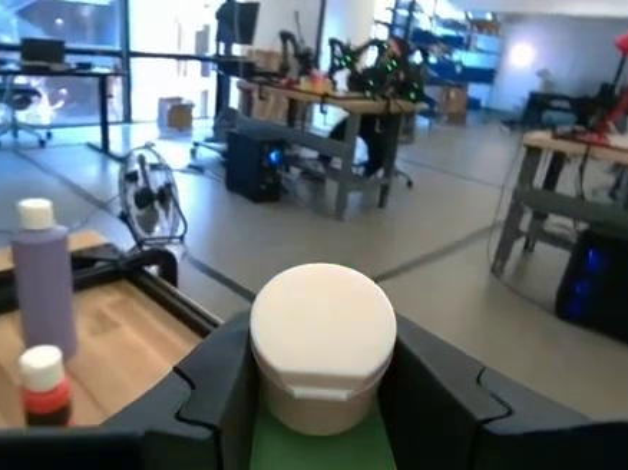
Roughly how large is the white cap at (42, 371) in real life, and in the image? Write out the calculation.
Physical size ≈ 3.3 cm
Edges: (38, 345), (45, 392)
Size in the image = √((45 − 38)² + (392 − 345)²) = 48 px
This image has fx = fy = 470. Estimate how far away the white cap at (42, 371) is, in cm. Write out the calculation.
Distance = focal length × physical size ÷ size in the image = 470 × 3.3 ÷ 48 = 32.3 cm
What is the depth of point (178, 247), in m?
2.761
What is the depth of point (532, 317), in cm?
236.9
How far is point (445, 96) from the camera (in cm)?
567.3
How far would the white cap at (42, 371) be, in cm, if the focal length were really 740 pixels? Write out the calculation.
Distance = focal length × physical size ÷ size in the image = 740 × 3.3 ÷ 48 = 50.9 cm
